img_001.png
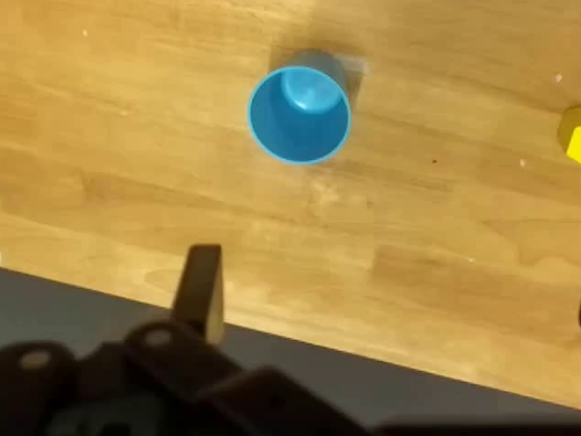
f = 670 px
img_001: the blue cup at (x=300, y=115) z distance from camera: 597 mm.
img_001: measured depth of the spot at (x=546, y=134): 578 mm.
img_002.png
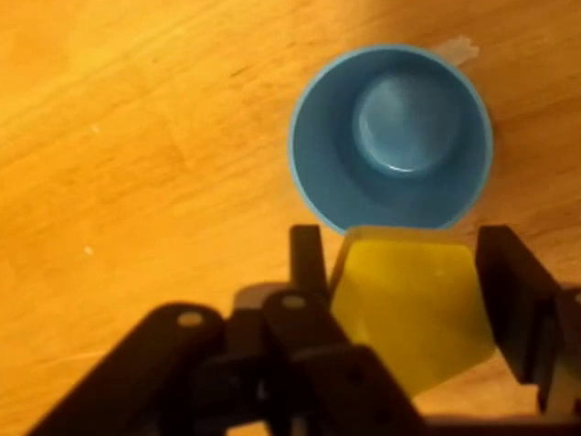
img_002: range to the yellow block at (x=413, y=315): 152 mm.
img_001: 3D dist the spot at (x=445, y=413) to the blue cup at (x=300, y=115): 453 mm.
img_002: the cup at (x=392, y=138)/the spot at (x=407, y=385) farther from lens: The cup at (x=392, y=138).
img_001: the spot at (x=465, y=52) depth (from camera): 557 mm.
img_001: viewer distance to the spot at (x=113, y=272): 744 mm.
